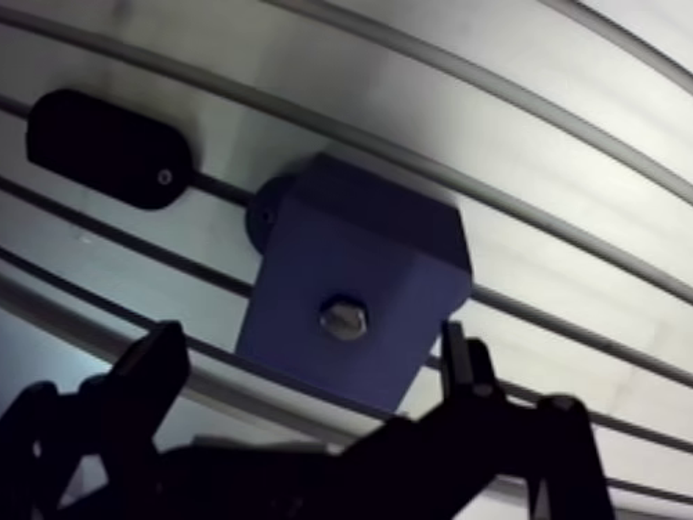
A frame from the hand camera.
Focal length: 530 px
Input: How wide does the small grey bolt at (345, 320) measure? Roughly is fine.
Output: 2 cm
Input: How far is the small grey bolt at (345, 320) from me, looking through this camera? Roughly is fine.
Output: 20 cm
